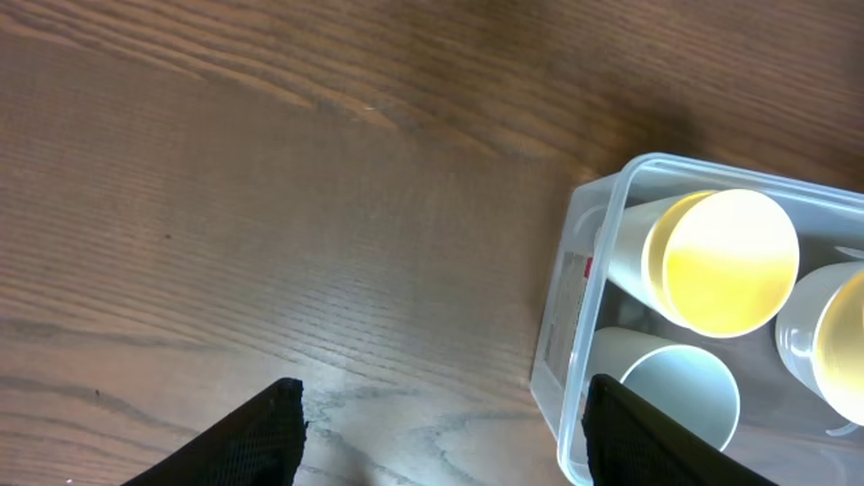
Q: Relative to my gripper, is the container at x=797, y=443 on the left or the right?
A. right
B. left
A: A. right
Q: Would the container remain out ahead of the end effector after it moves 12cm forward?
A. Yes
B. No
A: A. Yes
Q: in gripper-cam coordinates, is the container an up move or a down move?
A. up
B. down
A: B. down
